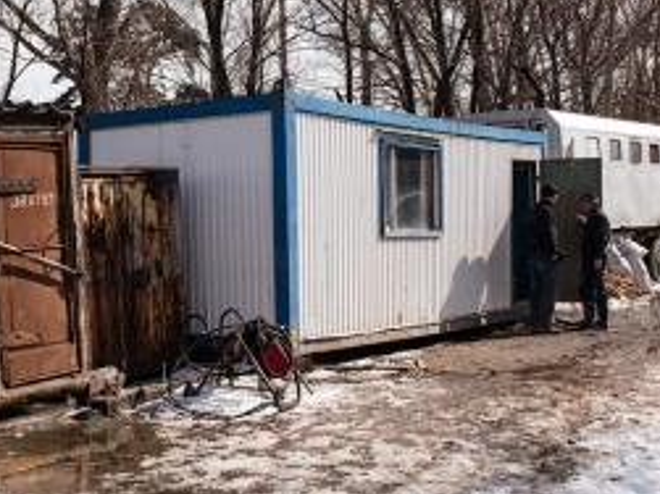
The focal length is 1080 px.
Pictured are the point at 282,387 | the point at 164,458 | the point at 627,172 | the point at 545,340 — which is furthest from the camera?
the point at 627,172

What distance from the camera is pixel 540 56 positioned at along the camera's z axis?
103ft

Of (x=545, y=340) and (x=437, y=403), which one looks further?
(x=545, y=340)

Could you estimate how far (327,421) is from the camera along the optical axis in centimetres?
898

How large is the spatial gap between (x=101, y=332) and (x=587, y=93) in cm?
2408

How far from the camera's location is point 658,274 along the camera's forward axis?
70.1 ft

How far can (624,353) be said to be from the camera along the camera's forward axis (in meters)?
12.8

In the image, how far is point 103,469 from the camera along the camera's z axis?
737cm

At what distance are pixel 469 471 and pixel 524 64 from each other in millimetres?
23735

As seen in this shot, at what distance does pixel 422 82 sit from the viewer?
3018 cm

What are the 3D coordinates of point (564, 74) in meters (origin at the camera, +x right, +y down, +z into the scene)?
(6.90, -5.15, 33.01)

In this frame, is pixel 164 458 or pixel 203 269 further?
pixel 203 269

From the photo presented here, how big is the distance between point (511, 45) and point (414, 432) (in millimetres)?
22235

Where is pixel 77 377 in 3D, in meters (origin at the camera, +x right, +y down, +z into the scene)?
(-2.16, 1.11, 9.09)

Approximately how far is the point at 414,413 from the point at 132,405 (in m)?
2.44

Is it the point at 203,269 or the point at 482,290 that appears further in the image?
the point at 482,290

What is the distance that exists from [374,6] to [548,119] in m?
10.3

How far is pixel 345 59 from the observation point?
31178 millimetres

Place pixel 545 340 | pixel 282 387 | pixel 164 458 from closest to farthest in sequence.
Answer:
pixel 164 458 → pixel 282 387 → pixel 545 340

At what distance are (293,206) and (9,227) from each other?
3.06 metres

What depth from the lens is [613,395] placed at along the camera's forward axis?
1021cm

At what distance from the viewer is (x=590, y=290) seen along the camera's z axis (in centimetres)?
1485

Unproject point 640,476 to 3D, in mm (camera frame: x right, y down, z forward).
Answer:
(1981, 1480, 7297)
